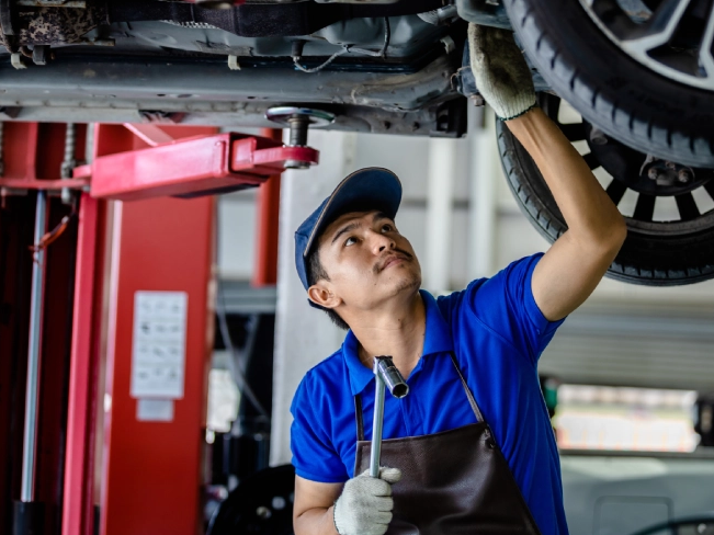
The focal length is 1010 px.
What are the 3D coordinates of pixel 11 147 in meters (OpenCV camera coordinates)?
(-1.06, -0.37, 3.06)

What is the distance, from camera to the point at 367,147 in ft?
26.3

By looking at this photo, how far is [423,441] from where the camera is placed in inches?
77.8

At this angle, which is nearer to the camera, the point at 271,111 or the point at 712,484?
the point at 271,111

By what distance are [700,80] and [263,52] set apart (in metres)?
0.97

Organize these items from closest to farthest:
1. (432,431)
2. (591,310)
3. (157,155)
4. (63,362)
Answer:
(432,431)
(157,155)
(63,362)
(591,310)

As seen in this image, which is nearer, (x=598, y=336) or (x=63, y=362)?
(x=63, y=362)

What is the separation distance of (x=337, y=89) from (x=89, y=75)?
0.54 meters

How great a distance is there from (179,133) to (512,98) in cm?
198

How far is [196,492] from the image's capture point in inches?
142

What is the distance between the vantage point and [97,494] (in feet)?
12.5

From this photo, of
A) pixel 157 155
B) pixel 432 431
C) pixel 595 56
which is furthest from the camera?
pixel 157 155

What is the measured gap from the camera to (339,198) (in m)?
2.18

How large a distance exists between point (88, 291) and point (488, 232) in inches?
272

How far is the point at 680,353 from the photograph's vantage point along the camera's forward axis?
9928 millimetres

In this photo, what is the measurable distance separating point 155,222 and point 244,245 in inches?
267

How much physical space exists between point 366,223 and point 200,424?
67.2 inches

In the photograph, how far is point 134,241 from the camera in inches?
143

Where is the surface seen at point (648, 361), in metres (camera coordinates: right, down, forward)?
(2.87, 0.92, 9.92)

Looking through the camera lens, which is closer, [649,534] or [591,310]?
[649,534]

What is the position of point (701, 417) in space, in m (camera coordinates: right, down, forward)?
(1.52, 0.66, 4.45)

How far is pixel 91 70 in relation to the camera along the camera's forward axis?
220 cm

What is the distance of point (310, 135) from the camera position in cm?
428
